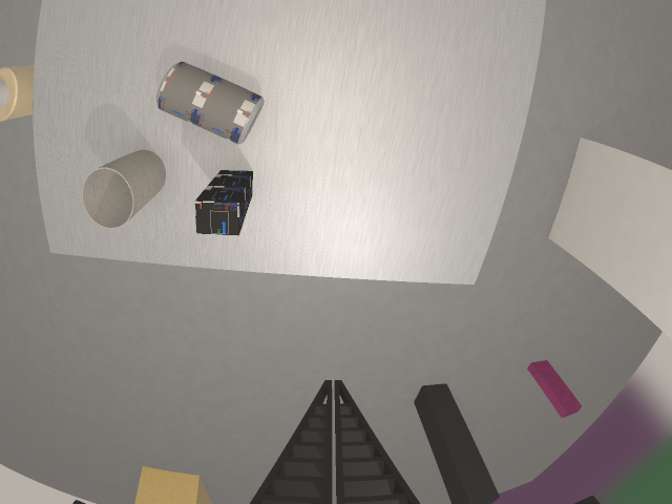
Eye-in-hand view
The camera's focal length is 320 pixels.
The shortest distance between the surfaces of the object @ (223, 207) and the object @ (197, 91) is 1.6 in.
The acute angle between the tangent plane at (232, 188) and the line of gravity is 0 deg.
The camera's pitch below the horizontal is 61 deg.
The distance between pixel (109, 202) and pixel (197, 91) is 7.4 in.
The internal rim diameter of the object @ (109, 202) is 2.8 in.
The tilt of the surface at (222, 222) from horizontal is 0 deg.
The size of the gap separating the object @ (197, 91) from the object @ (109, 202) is 2.6 in.
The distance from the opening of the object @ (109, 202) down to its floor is 4.4 in.
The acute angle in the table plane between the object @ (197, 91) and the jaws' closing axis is 30 deg.
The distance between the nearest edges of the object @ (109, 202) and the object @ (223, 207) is 3.2 in.
